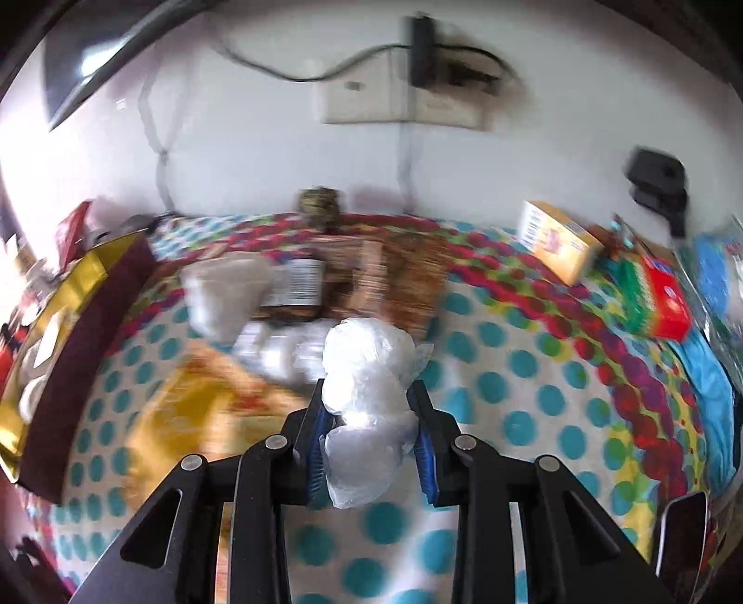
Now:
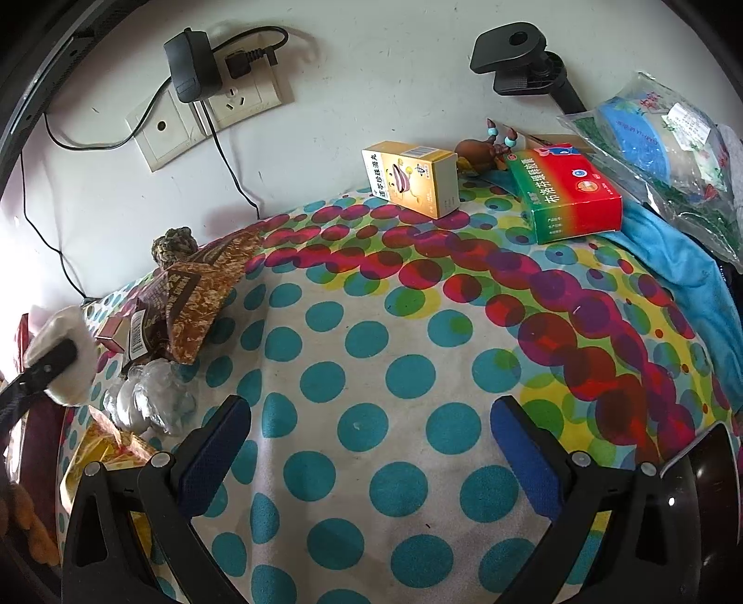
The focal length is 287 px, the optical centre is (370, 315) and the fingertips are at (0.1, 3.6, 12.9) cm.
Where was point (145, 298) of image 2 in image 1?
[322, 252]
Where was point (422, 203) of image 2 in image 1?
[562, 269]
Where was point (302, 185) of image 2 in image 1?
[458, 201]
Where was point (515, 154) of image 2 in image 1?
[629, 254]
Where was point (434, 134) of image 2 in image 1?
[576, 209]
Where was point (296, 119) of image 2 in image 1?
[482, 145]
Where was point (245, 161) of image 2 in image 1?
[421, 159]
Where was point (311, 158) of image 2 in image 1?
[478, 184]
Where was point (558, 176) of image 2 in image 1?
[655, 288]
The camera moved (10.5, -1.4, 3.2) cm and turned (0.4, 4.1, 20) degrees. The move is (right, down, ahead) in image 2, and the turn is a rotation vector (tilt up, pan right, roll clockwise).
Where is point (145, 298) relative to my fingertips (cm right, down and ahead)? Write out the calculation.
Same point in image 1: (322, 252)
Lens distortion: too large to triangulate
Depth ≈ 16.4 cm
Right of the camera ≈ -16.6 cm
Down from the camera ≈ -1.2 cm
From the fingertips = (right, down, depth) - fingertips = (-16.6, -1.2, 16.4) - (0.1, 3.6, 12.9) = (-16.7, -4.8, 3.5) cm
Would closing now pinch that exact spot? no
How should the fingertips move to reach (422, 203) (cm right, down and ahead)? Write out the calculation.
Same point in image 1: (562, 269)
Lens distortion: too large to triangulate
Depth ≈ 21.7 cm
Right of the camera ≈ 4.2 cm
Down from the camera ≈ -9.1 cm
From the fingertips = (right, down, depth) - fingertips = (4.2, -9.1, 21.7) - (0.1, 3.6, 12.9) = (4.1, -12.7, 8.8) cm
Would closing now pinch that exact spot? no
